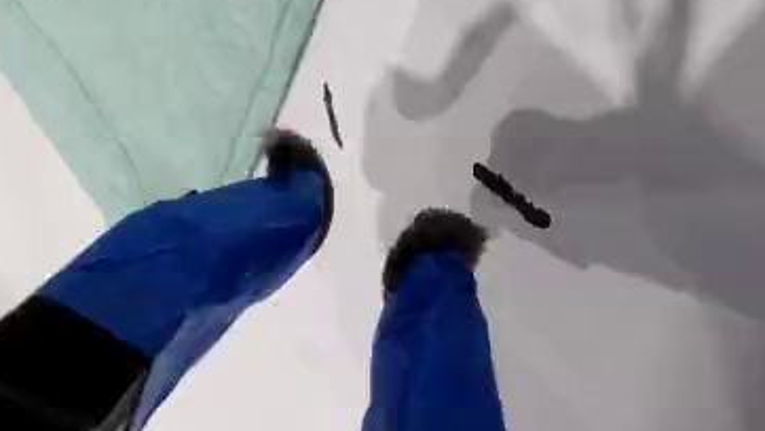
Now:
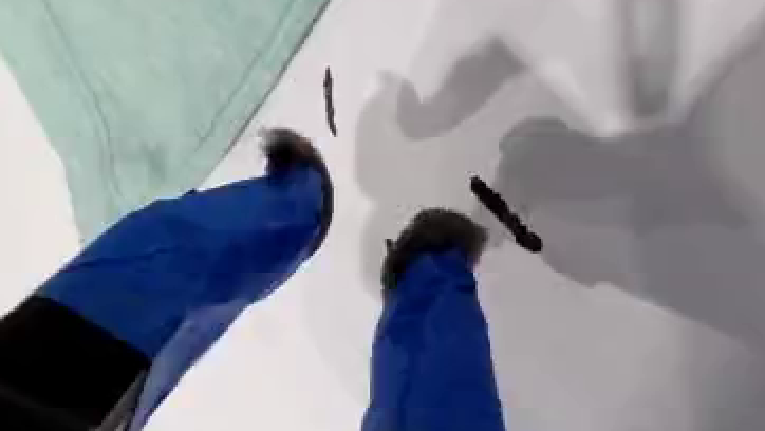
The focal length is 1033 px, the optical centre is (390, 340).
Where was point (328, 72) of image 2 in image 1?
[326, 87]
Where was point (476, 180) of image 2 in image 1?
[478, 166]
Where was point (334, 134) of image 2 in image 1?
[340, 144]
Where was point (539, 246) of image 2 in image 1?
[548, 222]
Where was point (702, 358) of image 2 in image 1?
[724, 313]
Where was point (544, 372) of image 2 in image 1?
[572, 354]
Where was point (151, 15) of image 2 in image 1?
[162, 64]
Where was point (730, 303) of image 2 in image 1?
[742, 251]
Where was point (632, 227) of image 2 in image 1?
[634, 190]
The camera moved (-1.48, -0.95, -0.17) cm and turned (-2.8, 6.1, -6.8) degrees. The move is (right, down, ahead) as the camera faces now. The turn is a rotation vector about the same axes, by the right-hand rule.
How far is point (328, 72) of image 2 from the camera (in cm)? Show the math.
In image 1: (326, 87)
Lens distortion: small
Corrected for the turn = (326, 87) rotated by (2.8, -6.1, 6.8) degrees = (247, 17)
Disparity in x = 247 − 328 = -81 px
Pixels from centre = 247 − 390 = -143 px
Depth = (focal length × move right − pixels from centre × move ahead) ÷ disparity = (1033 × (-1.48) − (-143) × (-0.17)) ÷ (-81) = (-1528.84 − 24.31) ÷ (-81) = -1553.15 ÷ (-81) = 19.2 cm
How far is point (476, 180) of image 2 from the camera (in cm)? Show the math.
In image 1: (478, 166)
Lens distortion: small
Corrected for the turn = (478, 166) rotated by (2.8, -6.1, 6.8) degrees = (391, 120)
Disparity in x = 391 − 476 = -85 px
Pixels from centre = 391 − 390 = 1 px
Depth = (focal length × move right − pixels from centre × move ahead) ÷ disparity = (1033 × (-1.48) − 1 × (-0.17)) ÷ (-85) = (-1528.84 − (-0.17)) ÷ (-85) = -1528.67 ÷ (-85) = 18.0 cm
